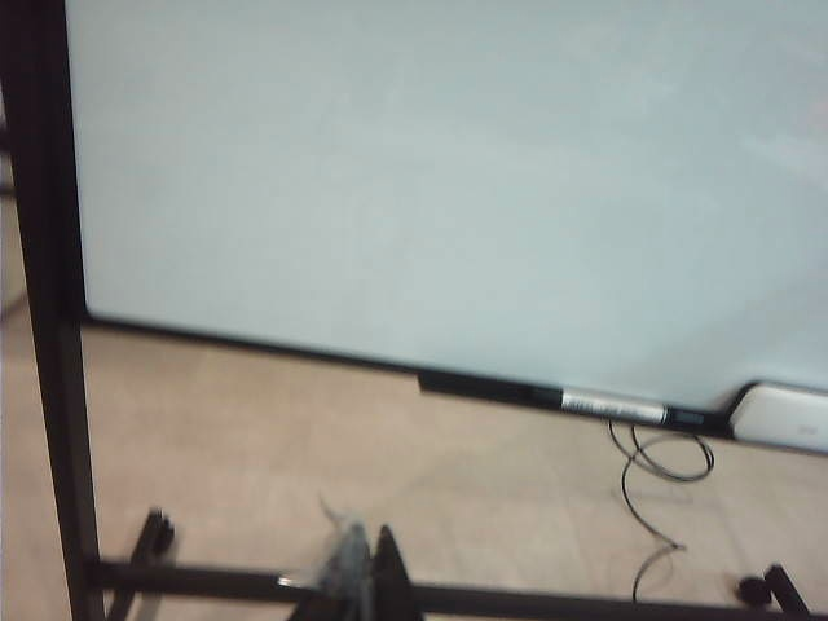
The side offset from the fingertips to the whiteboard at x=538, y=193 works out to 3.7 in to the right.
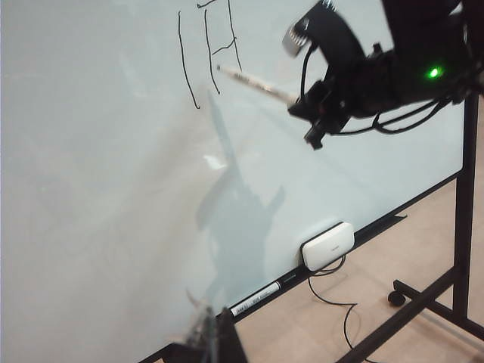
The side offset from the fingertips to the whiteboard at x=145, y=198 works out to 5.8 in to the left.
